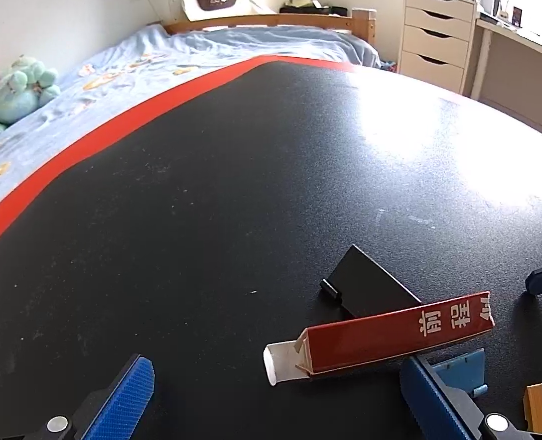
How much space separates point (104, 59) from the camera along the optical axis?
1.109m

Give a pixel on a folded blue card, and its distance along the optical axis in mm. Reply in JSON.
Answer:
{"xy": [463, 369], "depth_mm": 90}

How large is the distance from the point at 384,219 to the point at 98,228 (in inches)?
7.25

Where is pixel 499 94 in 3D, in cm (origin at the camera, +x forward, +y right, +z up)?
(143.6, 141.5, 88.2)

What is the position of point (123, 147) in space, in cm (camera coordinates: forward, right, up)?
(27.2, -14.2, 7.6)

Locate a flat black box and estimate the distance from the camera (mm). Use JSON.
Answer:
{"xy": [368, 286], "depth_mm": 130}

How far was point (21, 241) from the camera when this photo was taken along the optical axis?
19.1 centimetres

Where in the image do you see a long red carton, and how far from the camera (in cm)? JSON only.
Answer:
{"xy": [393, 336], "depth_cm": 9.3}

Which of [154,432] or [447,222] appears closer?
[154,432]

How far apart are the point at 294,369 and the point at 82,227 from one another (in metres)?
0.176

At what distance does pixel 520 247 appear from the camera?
14.9 centimetres

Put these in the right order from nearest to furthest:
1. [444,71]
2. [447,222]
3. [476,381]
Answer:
1. [476,381]
2. [447,222]
3. [444,71]

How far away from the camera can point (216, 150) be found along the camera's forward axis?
242 mm

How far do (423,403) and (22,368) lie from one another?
193 mm

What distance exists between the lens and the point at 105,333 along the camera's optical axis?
12.9 cm

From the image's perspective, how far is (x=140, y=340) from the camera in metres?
0.125

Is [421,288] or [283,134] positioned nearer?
[421,288]

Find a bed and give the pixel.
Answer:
[25, 147]

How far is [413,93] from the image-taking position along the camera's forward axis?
332 mm

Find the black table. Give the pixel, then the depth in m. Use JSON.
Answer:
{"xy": [199, 217], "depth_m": 0.184}

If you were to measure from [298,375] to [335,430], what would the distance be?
0.087 feet

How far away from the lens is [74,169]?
0.257 meters
